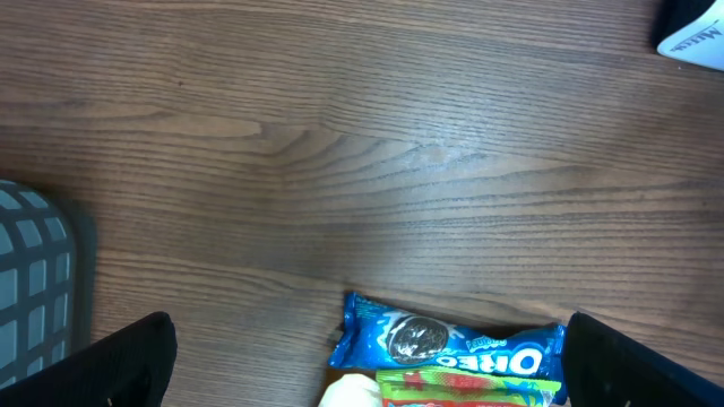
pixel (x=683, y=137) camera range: 304 mm
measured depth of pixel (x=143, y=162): 303 mm
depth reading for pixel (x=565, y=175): 307 mm
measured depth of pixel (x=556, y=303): 318 mm
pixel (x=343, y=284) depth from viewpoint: 315 mm
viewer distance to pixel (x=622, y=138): 304 mm
